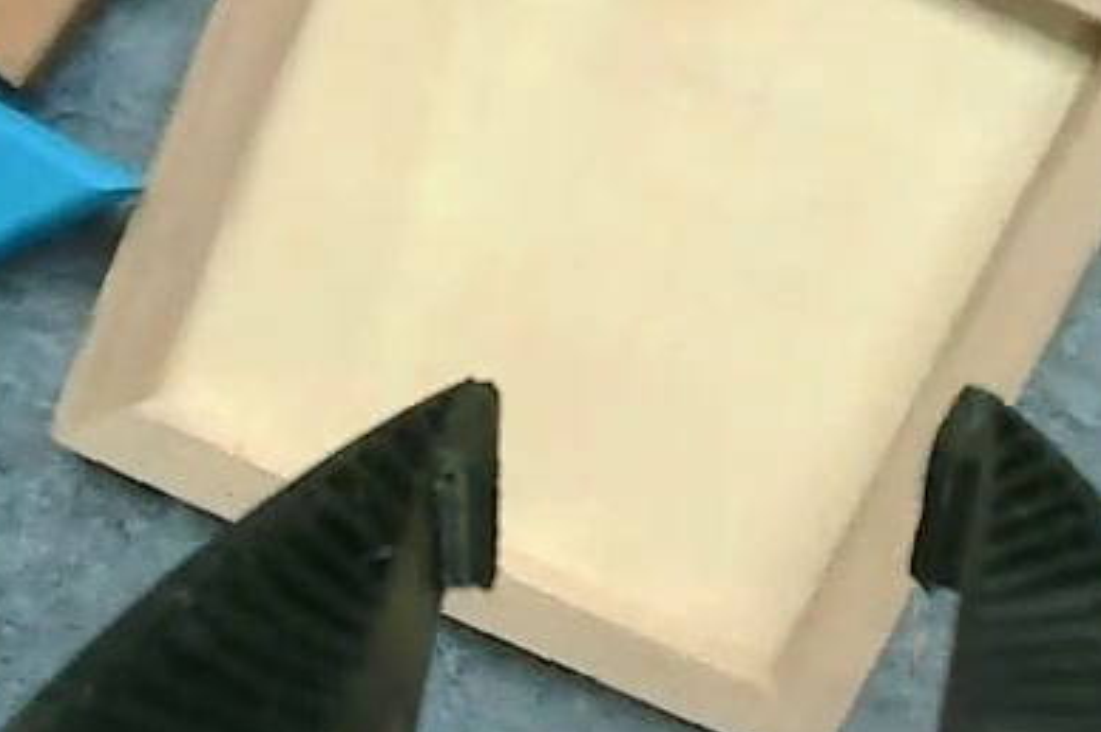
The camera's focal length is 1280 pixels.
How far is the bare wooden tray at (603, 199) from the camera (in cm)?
16.9
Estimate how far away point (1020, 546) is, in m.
0.101
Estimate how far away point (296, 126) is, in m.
0.177
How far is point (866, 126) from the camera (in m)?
0.171
